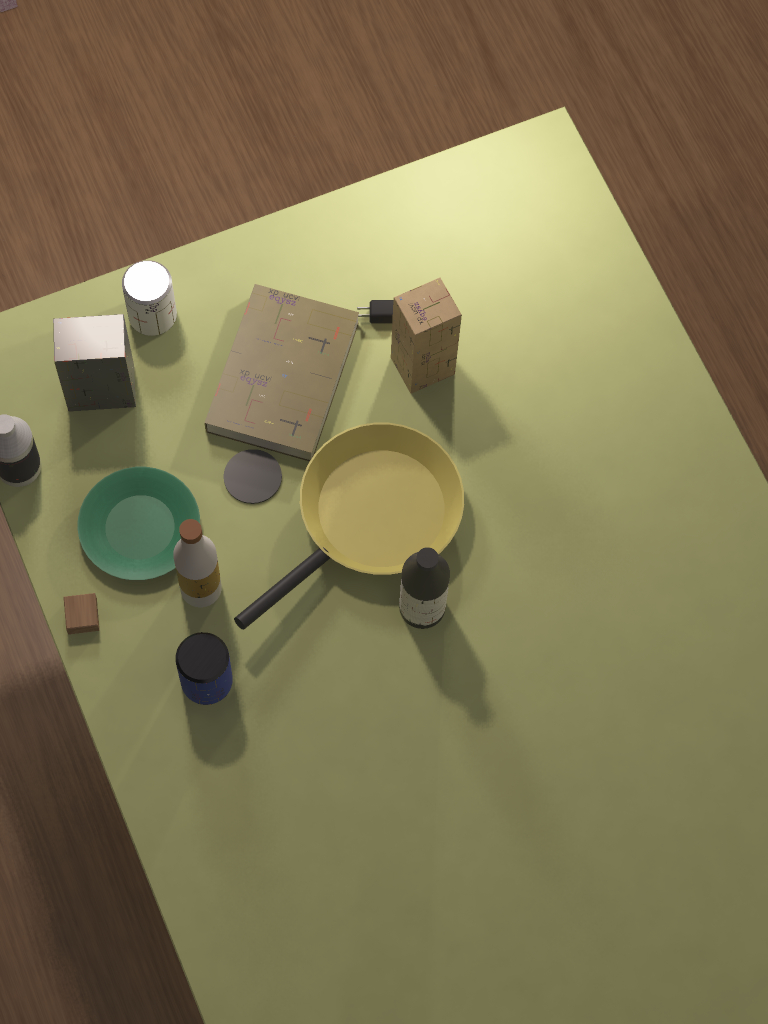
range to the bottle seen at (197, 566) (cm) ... 290
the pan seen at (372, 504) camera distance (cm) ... 310
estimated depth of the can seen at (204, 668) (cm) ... 289
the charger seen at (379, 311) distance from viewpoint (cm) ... 319
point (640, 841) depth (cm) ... 292
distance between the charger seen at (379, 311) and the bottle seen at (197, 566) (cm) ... 54
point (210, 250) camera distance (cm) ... 326
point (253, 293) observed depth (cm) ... 319
